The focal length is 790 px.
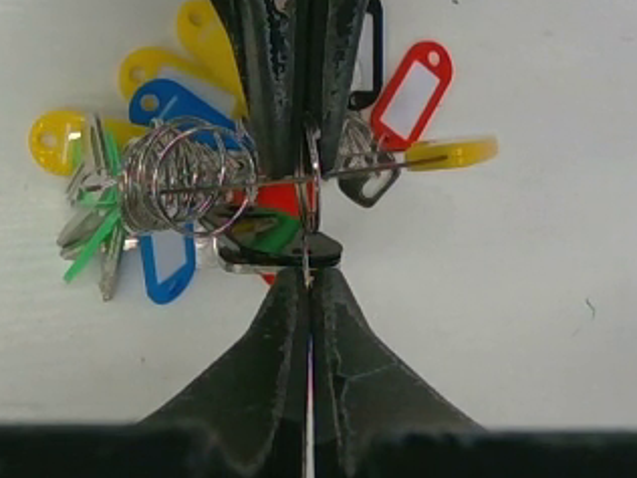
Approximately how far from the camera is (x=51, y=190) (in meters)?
0.264

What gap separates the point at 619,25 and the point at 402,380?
11.88 inches

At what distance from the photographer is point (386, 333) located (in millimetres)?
317

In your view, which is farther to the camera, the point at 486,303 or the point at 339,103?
the point at 486,303

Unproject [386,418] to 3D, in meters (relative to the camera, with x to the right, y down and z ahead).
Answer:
(0.007, 0.018, 0.080)

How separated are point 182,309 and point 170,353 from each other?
0.016 meters

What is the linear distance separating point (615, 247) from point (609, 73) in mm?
78

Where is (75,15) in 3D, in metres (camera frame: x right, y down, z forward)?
(-0.082, -0.075, 0.260)

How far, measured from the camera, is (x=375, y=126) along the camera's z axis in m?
0.304

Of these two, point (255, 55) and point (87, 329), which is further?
point (87, 329)

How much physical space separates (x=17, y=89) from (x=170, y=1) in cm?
6.0

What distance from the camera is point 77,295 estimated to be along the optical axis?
27.1 cm

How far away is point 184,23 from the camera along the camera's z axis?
27.3cm

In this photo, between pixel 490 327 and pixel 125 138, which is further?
pixel 490 327

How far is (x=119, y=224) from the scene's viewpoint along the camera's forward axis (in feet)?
0.877

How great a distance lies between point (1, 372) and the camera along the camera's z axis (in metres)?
0.264

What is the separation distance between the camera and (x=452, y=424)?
0.082 metres
